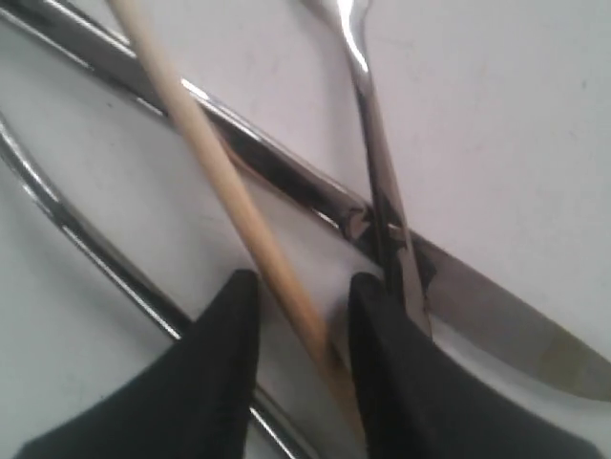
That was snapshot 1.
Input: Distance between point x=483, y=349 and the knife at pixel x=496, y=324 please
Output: 0.008 m
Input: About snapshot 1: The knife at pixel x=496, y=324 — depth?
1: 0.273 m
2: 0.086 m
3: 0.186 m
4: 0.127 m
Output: 4
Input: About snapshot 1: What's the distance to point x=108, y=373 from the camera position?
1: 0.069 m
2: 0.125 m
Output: 2
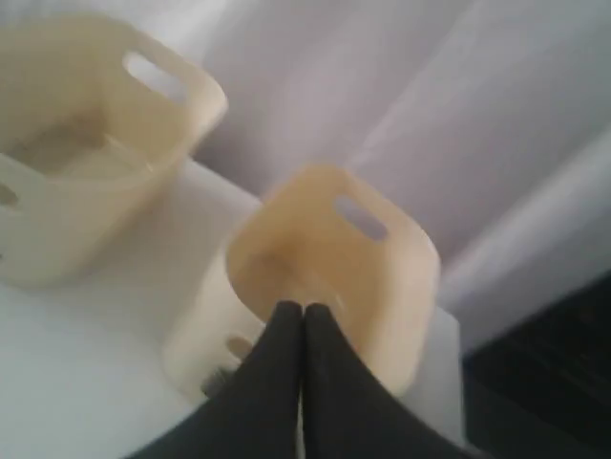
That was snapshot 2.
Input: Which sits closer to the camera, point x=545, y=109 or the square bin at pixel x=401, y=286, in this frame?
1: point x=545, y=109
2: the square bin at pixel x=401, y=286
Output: 2
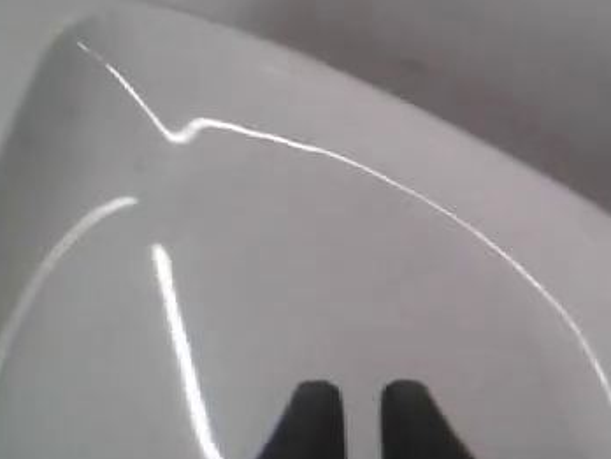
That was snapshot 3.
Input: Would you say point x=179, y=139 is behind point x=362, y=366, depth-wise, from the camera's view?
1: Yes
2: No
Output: 1
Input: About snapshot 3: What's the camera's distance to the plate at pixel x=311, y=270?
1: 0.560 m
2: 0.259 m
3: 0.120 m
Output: 2
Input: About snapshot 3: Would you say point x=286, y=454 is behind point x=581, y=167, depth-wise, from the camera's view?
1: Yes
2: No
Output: 2
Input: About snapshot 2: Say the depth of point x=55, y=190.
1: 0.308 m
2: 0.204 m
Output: 1
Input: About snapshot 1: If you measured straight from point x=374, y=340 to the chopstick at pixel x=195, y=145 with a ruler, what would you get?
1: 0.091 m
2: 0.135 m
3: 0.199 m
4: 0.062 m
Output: 4
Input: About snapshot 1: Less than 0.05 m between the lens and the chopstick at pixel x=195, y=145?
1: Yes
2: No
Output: 2
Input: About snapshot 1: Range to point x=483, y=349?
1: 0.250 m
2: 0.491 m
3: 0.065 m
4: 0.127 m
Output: 4
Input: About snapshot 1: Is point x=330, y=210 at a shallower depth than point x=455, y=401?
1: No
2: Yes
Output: 1
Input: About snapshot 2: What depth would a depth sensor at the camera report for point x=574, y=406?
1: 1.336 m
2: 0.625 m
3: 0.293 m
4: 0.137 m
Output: 1
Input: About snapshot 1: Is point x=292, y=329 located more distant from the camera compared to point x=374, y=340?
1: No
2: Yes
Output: 2
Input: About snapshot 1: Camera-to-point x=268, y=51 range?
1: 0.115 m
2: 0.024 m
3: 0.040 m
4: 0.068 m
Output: 1
